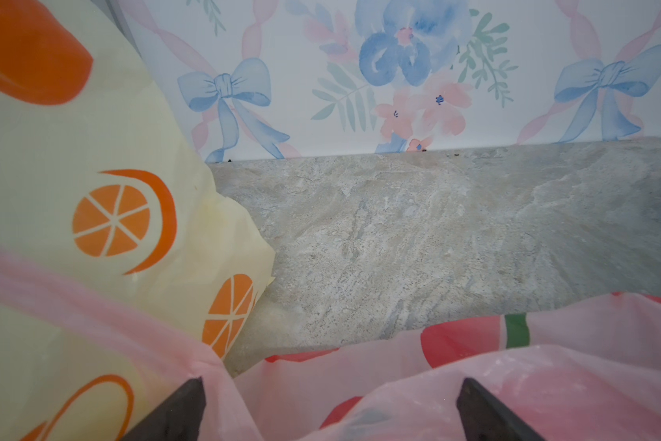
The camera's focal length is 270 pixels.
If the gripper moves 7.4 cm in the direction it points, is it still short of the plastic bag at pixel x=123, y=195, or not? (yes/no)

no

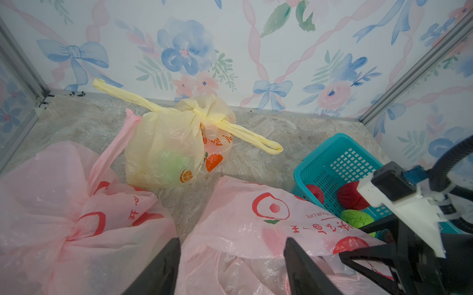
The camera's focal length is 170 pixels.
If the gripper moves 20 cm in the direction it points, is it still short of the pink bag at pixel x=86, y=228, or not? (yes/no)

no

